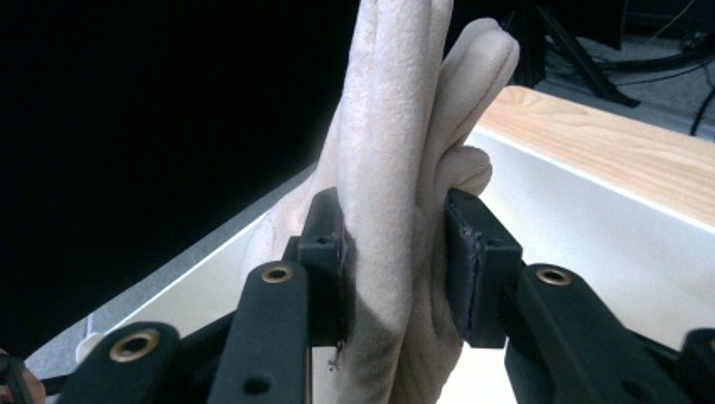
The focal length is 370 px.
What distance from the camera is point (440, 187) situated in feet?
0.316

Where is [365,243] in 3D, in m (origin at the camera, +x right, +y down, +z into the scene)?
(0.002, 0.009, 0.077)

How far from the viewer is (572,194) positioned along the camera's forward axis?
0.618ft

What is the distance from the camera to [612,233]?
0.180 m

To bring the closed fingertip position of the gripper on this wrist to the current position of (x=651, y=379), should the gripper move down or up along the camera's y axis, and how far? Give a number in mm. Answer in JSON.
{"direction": "down", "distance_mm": 17}

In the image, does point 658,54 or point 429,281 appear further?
point 658,54

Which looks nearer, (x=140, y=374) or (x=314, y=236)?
(x=140, y=374)

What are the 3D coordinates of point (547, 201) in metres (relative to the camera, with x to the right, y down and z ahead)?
(0.110, 0.000, 0.210)

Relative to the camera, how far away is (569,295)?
6.4 centimetres

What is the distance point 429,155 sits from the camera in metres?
0.092

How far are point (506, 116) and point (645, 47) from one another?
126.9 centimetres

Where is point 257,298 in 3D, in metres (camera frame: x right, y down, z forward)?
(-0.018, 0.017, 0.064)

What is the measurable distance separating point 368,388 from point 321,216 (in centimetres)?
4.1

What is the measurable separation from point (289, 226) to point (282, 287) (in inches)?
2.54

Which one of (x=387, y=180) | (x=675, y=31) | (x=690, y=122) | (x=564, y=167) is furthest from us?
(x=675, y=31)

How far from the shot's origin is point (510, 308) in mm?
72

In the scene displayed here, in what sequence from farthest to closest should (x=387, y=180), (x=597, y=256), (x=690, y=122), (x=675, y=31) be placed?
(x=675, y=31) > (x=690, y=122) > (x=597, y=256) > (x=387, y=180)

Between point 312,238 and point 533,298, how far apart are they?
1.72 inches

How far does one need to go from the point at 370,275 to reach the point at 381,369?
22 mm

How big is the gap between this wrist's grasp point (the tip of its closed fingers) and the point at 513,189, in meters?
0.151

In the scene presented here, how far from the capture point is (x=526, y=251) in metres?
0.269

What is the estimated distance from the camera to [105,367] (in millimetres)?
52

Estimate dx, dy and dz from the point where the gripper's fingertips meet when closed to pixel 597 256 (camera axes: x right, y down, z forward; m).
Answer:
(0.125, 0.024, 0.090)

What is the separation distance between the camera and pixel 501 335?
7.9 cm

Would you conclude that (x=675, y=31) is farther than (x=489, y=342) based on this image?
Yes

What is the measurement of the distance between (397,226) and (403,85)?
0.095ft

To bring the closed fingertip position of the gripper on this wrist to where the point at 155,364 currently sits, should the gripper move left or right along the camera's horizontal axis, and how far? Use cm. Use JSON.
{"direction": "left", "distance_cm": 3.8}
